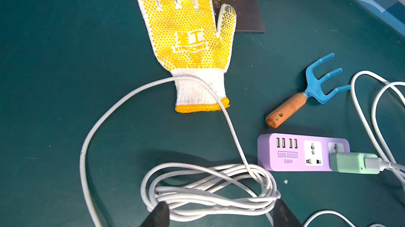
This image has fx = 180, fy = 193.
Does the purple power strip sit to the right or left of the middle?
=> right
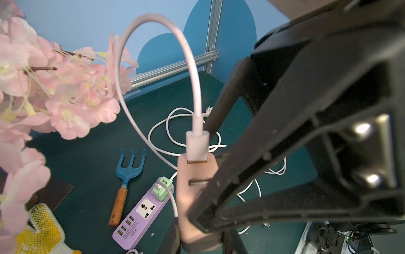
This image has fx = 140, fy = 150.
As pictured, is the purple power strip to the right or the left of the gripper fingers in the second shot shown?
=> left
